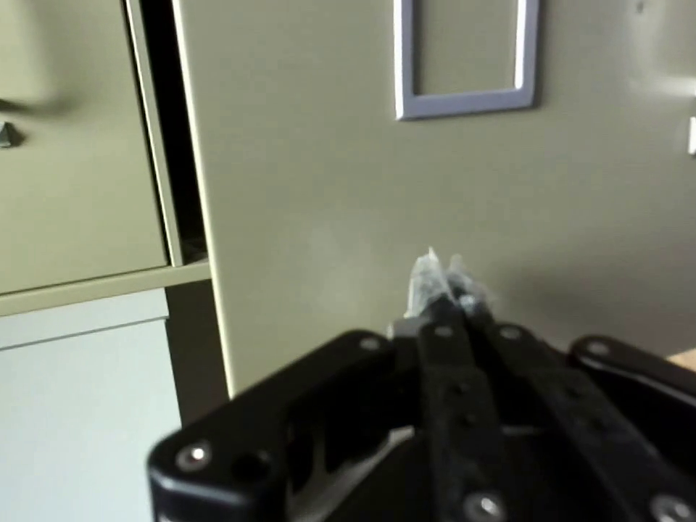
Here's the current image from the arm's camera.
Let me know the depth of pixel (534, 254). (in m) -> about 0.259 m
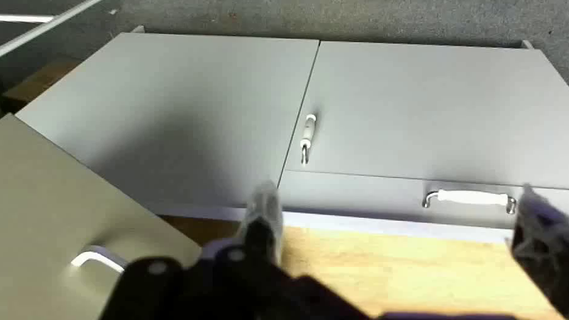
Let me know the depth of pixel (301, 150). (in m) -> about 0.776 m
